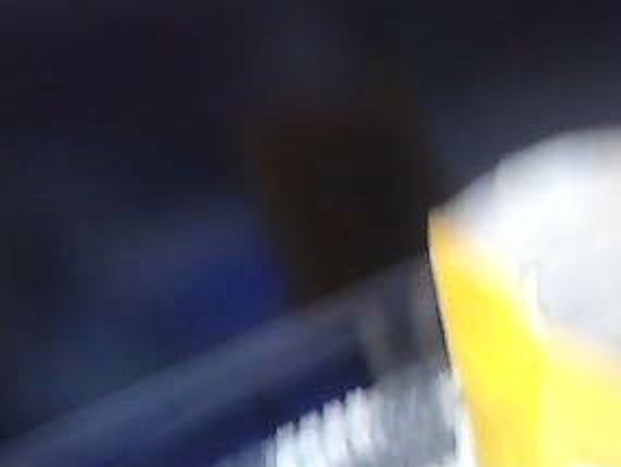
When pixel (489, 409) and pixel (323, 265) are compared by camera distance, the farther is pixel (323, 265).
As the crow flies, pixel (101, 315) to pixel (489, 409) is 245 millimetres.
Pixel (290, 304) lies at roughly 622 millimetres from the camera.
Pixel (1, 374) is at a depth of 576 millimetres.
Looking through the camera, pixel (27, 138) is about 543 millimetres away.
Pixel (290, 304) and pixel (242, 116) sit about 122 millimetres from each other.
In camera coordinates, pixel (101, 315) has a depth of 584 millimetres.
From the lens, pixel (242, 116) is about 576 millimetres away.
